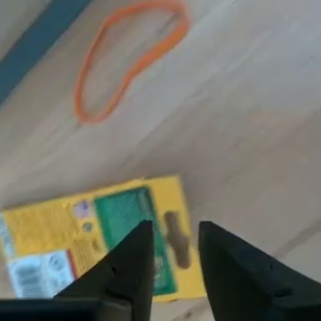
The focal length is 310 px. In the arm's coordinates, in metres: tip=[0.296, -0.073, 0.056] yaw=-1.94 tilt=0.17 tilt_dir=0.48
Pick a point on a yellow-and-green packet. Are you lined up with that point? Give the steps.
Yellow-and-green packet: at (88, 240)
Where the gripper would land: (181, 191)
Error right in the picture ≈ -0.052 m
Error up in the picture ≈ -0.032 m
Picture right, in the arm's axes = (cos(yaw), sin(yaw)) = (cos(-1.94), sin(-1.94)) = (-0.361, -0.933)
Picture up, in the arm's axes = (-sin(yaw), cos(yaw)) = (0.933, -0.361)
Move = error right · picture right + error up · picture up = -0.052 · (-0.361, -0.933) + (-0.032) · (0.933, -0.361) = (-0.011, 0.060) m
New position = tip + move = (0.296, -0.073) + (-0.011, 0.060) = (0.285, -0.013) m
Length of the move = √((-0.011)² + 0.060²) = 0.061 m
Lined up (within 0.02 m)? 0.061 ≥ 0.02, so no
